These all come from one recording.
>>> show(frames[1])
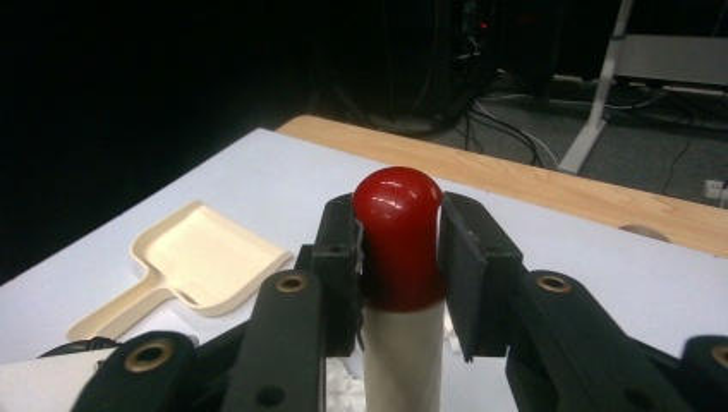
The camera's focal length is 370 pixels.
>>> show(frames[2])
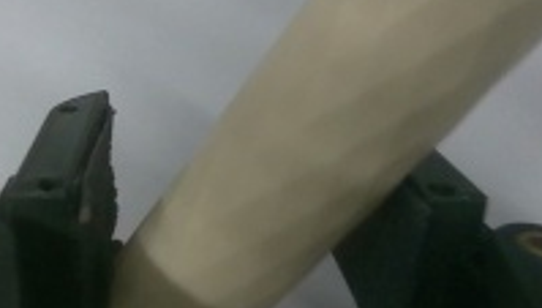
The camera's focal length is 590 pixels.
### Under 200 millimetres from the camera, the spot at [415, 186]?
Yes

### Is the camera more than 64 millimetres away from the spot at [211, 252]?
Yes

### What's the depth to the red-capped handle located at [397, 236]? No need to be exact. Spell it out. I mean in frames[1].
Ninety-two millimetres

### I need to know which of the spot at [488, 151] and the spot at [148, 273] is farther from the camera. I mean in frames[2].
The spot at [488, 151]

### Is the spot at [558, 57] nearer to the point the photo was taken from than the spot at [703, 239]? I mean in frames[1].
No

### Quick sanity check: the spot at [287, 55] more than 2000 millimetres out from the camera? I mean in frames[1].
No

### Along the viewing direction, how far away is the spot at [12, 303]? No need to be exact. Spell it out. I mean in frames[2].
Fifty-eight millimetres

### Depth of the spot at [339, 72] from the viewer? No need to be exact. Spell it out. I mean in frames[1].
One thousand six hundred nineteen millimetres

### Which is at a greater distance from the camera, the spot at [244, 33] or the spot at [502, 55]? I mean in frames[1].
The spot at [502, 55]

